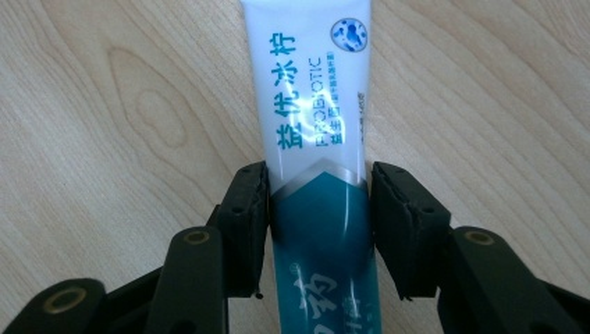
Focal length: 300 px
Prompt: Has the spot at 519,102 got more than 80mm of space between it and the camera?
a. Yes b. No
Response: a

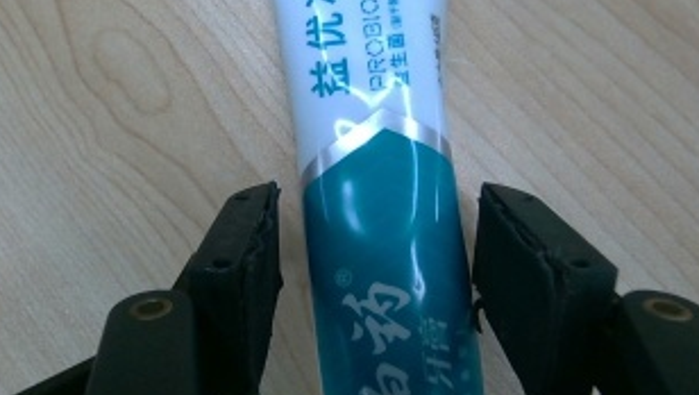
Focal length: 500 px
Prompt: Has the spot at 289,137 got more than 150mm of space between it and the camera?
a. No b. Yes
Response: a

